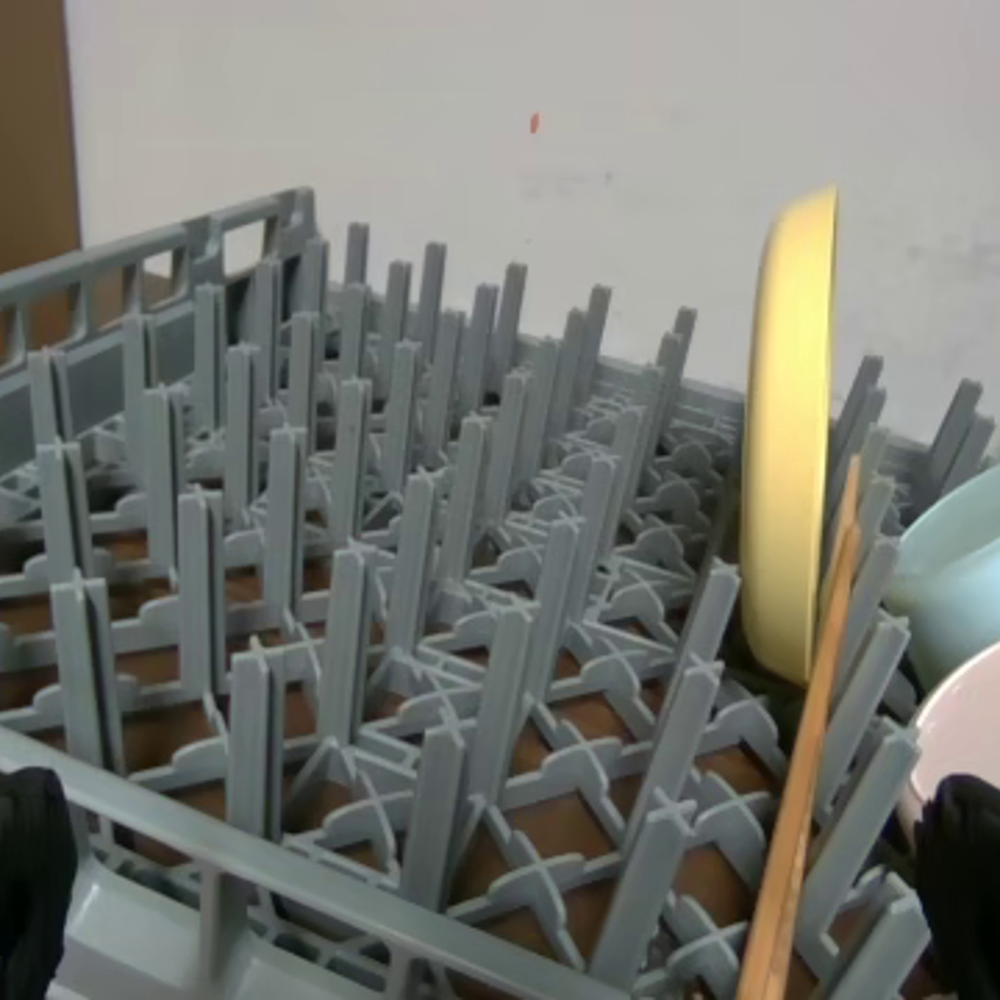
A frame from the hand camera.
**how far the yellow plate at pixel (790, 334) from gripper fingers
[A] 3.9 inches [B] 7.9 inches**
B

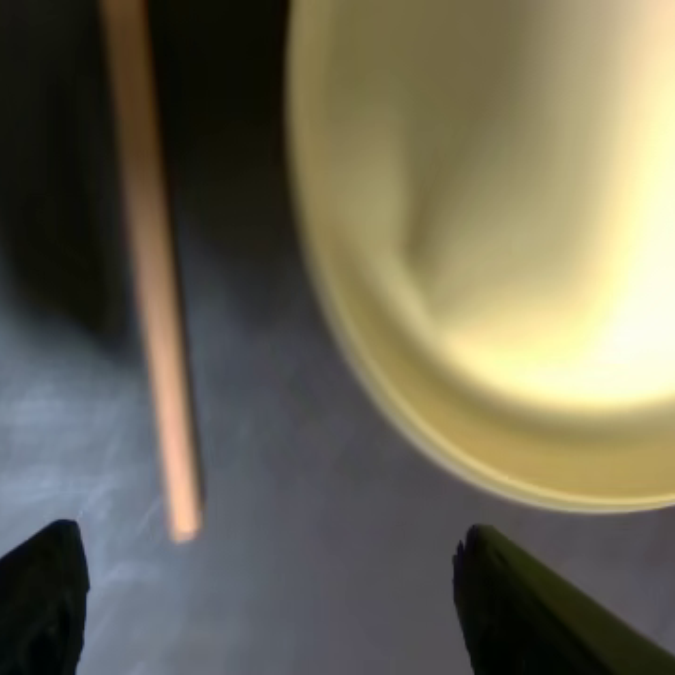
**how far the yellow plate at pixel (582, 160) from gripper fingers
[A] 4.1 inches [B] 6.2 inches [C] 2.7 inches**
A

